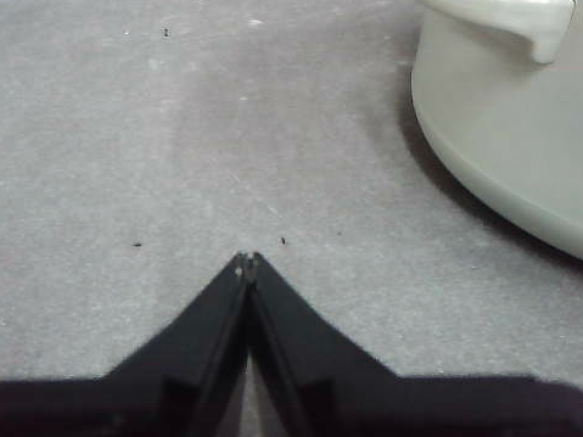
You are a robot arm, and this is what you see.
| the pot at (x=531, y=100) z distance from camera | 21.6 centimetres. |
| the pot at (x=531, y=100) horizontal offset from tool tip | Right 11.0 centimetres. |
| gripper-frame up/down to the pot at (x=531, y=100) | Up 1.8 centimetres. |
